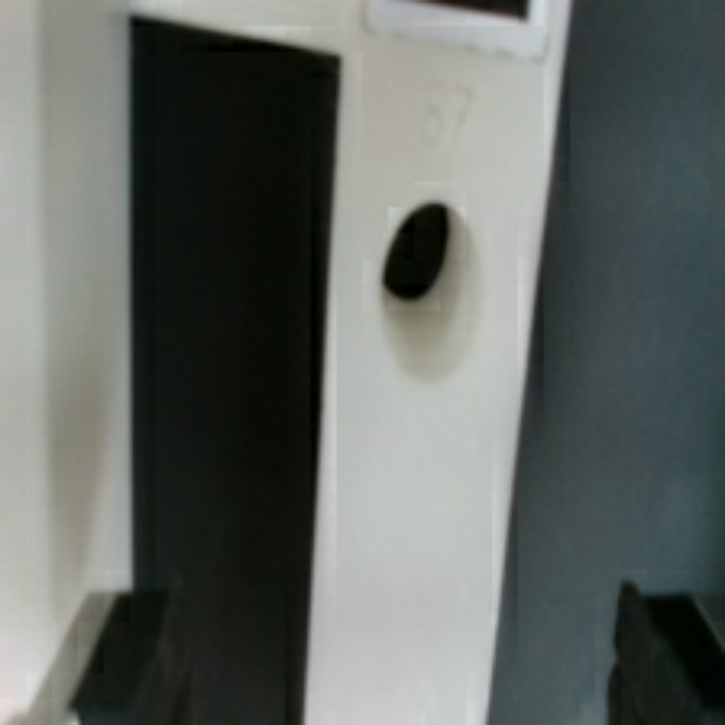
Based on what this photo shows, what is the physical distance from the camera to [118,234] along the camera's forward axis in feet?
0.32

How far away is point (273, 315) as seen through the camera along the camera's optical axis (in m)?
0.10

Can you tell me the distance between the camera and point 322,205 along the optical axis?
0.10 m

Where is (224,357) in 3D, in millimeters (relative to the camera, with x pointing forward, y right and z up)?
(106, -30, 0)

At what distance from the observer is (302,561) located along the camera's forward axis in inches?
4.47

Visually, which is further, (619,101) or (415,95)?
(619,101)

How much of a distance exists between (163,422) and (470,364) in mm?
66

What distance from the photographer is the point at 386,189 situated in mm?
72

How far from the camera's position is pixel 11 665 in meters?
0.08

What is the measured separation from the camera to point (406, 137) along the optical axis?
71mm

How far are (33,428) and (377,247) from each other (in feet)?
0.18

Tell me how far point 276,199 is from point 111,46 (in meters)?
0.03

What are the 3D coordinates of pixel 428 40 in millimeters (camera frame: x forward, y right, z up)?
(69, 8, 24)

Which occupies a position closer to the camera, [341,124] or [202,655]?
[341,124]

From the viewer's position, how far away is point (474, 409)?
7.7cm

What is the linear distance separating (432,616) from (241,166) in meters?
0.06

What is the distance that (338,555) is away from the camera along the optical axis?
80mm

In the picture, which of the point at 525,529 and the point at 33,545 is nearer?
the point at 33,545

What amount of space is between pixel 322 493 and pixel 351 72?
3.5cm

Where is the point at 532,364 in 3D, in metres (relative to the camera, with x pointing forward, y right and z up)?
(0.109, 0.035, -0.001)
